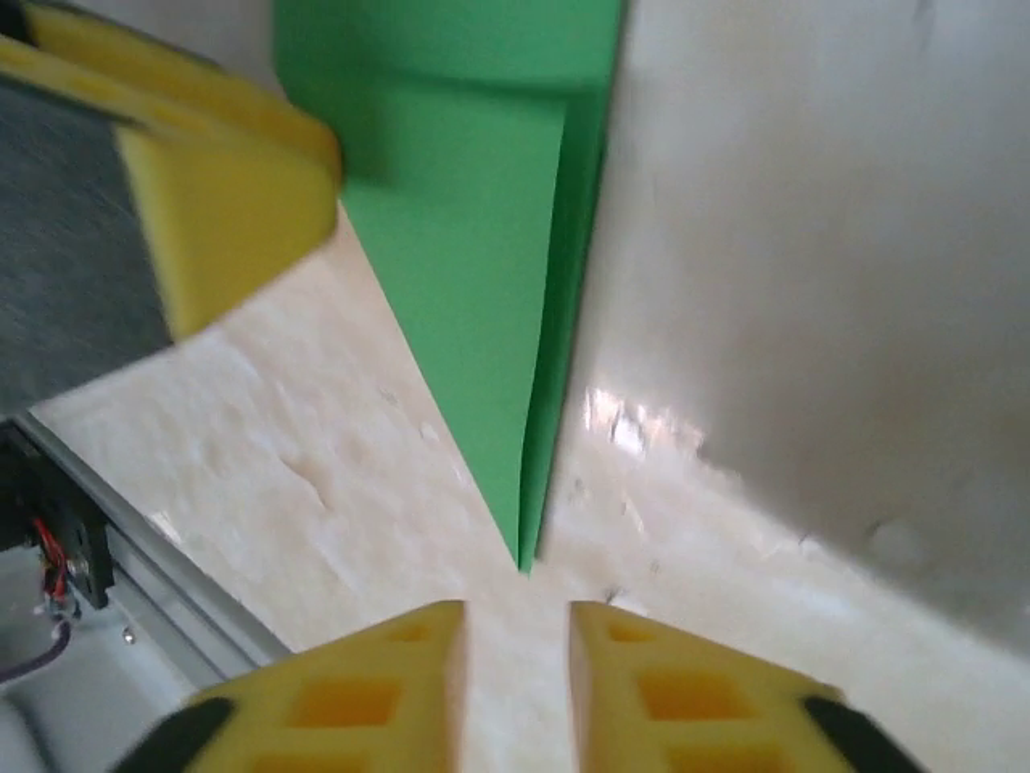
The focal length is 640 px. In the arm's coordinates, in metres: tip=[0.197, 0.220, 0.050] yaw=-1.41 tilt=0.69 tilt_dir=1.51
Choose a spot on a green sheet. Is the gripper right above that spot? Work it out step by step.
Green sheet: at (467, 105)
Where the gripper would land: (651, 522)
Error right in the image ≈ -0.043 m
Error up in the image ≈ 0.078 m
Image right, in the arm's axes = (cos(yaw), sin(yaw)) = (cos(-1.41), sin(-1.41)) = (0.160, -0.987)
Image up, in the arm's axes = (-sin(yaw), cos(yaw)) = (0.987, 0.160)
Move = error right × image right + error up × image up = -0.043 × (0.160, -0.987) + 0.078 × (0.987, 0.160) = (0.070, 0.055) m
New position = tip + move = (0.197, 0.220) + (0.070, 0.055) = (0.267, 0.275) m
Length of the move = √(0.070² + 0.055²) = 0.089 m
Lined up (within 0.02 m)? 0.089 ≥ 0.02, so no
